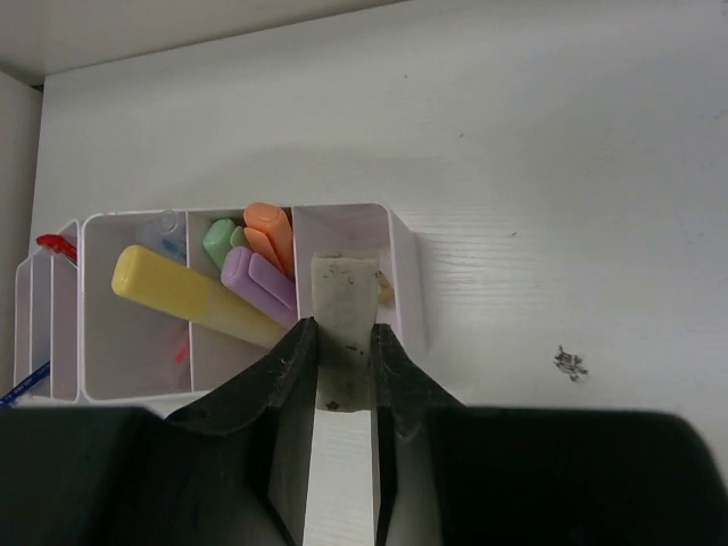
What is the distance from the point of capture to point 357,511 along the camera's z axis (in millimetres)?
298

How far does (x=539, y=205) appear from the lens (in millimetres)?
279

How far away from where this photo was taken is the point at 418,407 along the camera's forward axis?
0.078 meters

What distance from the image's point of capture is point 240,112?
36.1 cm

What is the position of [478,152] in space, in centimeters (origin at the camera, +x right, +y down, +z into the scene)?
(7.9, -8.4, 29.5)

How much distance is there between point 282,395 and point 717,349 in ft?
0.865

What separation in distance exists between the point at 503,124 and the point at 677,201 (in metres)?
0.112

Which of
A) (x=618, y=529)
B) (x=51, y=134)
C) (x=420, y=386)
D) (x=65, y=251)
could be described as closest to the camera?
(x=618, y=529)

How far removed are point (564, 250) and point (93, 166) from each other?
40.8 cm

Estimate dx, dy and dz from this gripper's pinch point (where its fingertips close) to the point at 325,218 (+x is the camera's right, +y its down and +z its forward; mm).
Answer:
(-13, -51, 97)

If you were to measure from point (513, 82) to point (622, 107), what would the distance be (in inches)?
2.68

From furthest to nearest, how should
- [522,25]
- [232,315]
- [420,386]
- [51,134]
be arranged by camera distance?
[51,134], [522,25], [232,315], [420,386]

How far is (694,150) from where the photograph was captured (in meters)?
0.254

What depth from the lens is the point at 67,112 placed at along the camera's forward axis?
42.9 centimetres

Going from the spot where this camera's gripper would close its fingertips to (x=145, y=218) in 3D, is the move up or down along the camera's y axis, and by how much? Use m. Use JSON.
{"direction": "up", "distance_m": 0.049}

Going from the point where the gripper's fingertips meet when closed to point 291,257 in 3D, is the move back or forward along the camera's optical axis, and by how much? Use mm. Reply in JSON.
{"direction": "forward", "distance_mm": 87}

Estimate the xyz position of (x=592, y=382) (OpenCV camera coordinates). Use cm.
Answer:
(13.7, 6.1, 26.0)

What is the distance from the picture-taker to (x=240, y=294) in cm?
22.1

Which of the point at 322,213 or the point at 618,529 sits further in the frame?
the point at 322,213

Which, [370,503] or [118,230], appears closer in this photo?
[118,230]

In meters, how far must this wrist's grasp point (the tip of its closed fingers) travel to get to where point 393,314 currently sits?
0.153

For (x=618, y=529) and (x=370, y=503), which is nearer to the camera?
(x=618, y=529)

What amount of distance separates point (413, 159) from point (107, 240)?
197 mm

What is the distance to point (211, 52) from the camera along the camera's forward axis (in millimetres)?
376

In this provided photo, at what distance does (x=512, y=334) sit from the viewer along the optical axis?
0.277 m

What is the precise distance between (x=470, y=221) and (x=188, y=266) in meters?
0.176

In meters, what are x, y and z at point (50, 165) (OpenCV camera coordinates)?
(-0.302, -0.112, 0.430)
